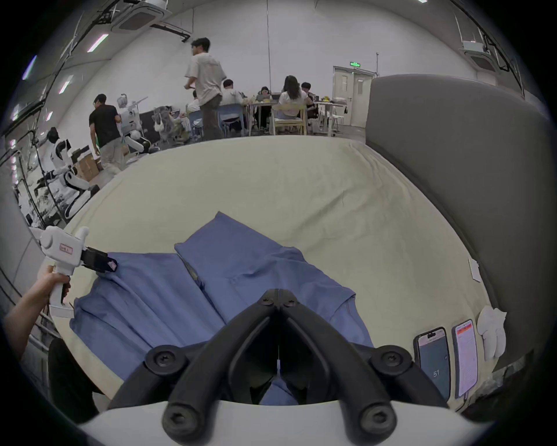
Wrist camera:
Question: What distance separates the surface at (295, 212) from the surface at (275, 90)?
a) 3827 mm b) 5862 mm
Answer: b) 5862 mm

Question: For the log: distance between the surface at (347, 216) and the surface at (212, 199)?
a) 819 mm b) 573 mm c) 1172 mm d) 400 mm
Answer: d) 400 mm

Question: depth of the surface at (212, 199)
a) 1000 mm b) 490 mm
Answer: b) 490 mm

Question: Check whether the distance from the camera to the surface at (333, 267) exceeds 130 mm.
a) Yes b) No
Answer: a) Yes

